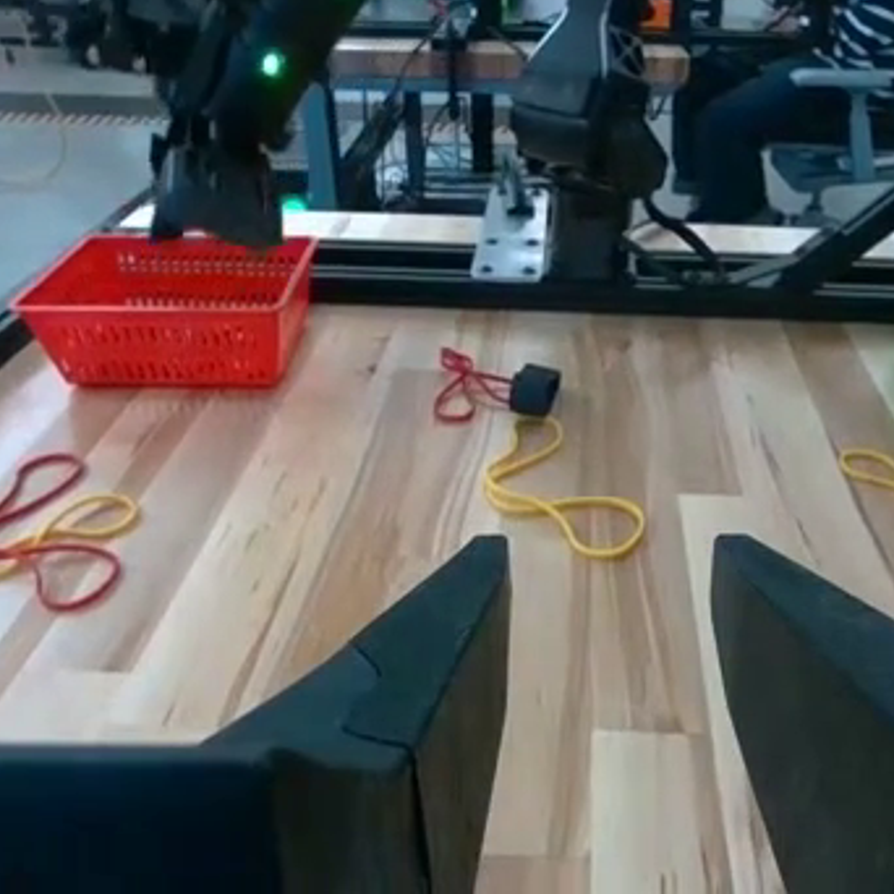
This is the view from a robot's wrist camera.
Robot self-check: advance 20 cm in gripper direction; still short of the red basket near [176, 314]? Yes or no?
Yes

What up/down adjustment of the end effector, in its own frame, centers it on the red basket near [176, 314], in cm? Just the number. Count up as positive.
-4.4

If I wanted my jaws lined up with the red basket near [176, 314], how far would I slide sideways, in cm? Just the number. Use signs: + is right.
-21.5

